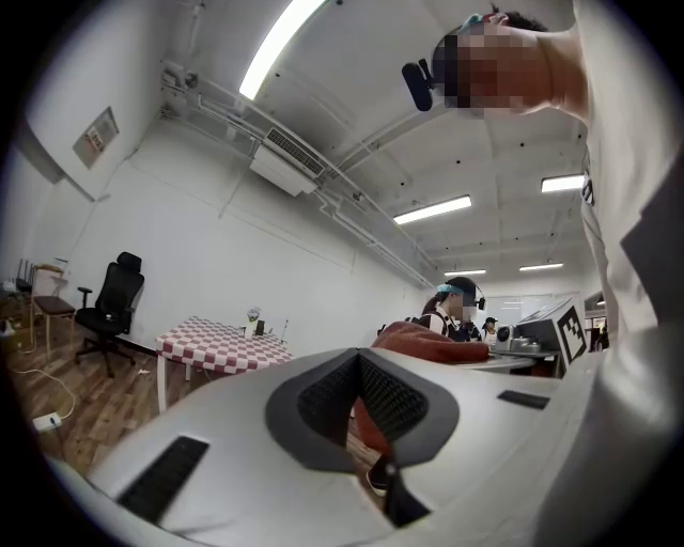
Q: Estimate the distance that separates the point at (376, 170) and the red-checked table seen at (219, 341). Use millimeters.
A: around 3111 mm
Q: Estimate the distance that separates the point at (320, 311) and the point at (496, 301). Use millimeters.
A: around 5005 mm
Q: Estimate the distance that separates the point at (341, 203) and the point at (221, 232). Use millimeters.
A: around 1993 mm
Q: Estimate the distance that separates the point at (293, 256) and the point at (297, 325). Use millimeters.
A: around 1116 mm
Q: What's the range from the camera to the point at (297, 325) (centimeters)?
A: around 245.9 cm
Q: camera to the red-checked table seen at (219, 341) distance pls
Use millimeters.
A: around 979 mm
